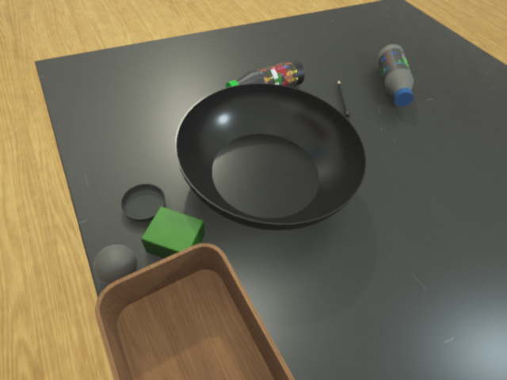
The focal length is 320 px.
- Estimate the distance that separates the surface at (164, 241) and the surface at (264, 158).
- 7.7 inches.
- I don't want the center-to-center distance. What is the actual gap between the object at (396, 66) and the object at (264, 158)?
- 6.8 inches.
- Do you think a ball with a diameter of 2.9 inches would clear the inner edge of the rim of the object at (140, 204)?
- No.
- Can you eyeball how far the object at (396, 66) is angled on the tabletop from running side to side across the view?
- 85 degrees.
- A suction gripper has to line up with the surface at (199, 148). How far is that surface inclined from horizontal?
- 45 degrees.
